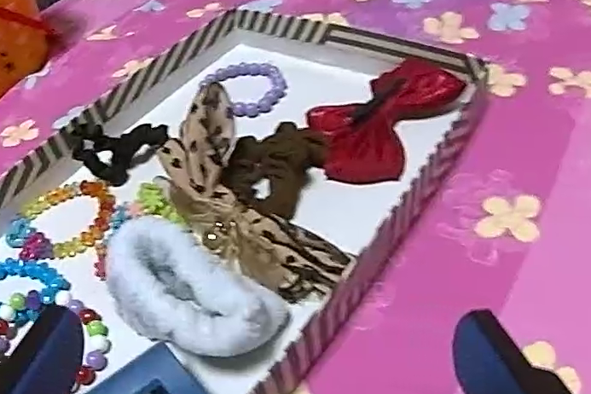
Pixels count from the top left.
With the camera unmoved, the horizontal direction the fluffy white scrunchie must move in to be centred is right.
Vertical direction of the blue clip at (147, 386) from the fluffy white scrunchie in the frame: down
